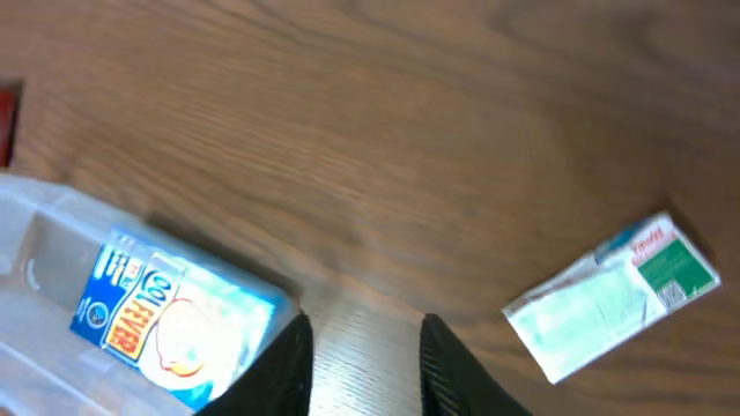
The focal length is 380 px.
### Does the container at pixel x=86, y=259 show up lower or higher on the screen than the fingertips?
higher

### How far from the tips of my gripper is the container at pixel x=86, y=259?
15.5 inches

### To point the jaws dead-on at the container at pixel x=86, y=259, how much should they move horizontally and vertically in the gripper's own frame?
11.1 inches left and 5.1 inches down

